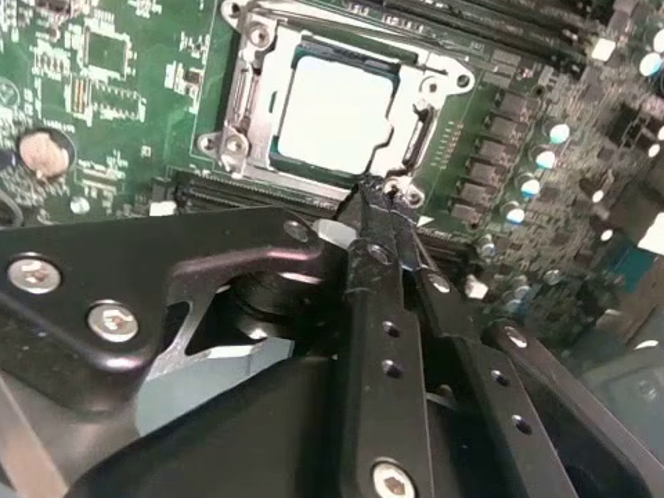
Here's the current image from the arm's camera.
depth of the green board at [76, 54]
about 0.216 m
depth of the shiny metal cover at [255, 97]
about 0.218 m
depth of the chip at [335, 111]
about 0.219 m
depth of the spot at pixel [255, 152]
about 0.230 m
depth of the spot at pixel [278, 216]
about 0.113 m
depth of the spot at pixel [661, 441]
about 0.203 m
